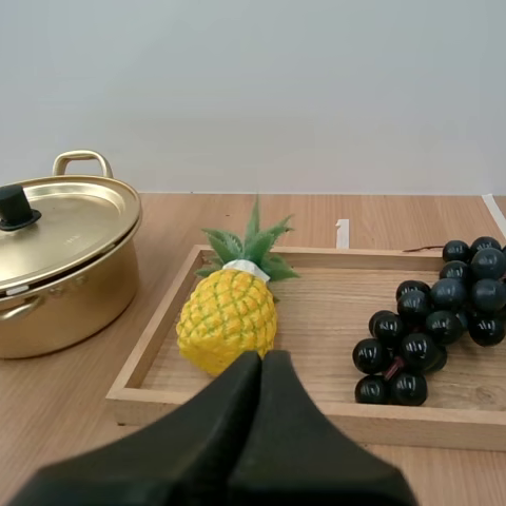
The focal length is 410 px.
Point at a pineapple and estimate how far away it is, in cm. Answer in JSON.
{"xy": [229, 315], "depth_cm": 22.9}
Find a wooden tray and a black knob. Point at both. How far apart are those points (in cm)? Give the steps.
Wooden tray: pixel (501, 397), depth ≈ 24.3 cm
Black knob: pixel (8, 202), depth ≈ 28.2 cm
Offset across the image ≈ 34.7 cm
Depth offset = 28.2 − 24.3 = 3.9 cm
Total distance = √(offset across the image² + depth offset²) = √(34.7² + 3.9²) = 34.9 cm
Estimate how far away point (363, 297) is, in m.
0.321
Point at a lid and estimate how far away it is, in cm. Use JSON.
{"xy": [35, 237], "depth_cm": 28.3}
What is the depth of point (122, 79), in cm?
43.0
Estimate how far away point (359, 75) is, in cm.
40.8
